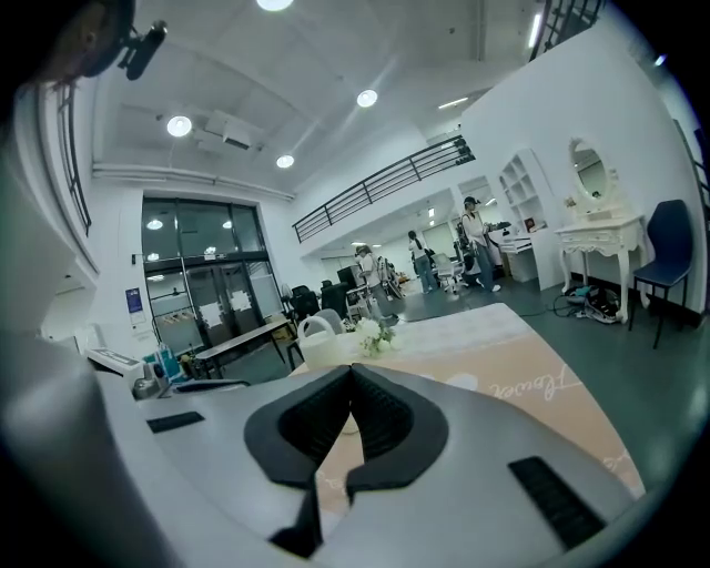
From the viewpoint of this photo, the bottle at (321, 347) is 0.2 metres away.
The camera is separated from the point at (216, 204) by 4.1 metres.
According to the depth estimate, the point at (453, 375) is 0.3 metres from the camera.
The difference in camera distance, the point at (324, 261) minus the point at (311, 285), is 1.0 metres.
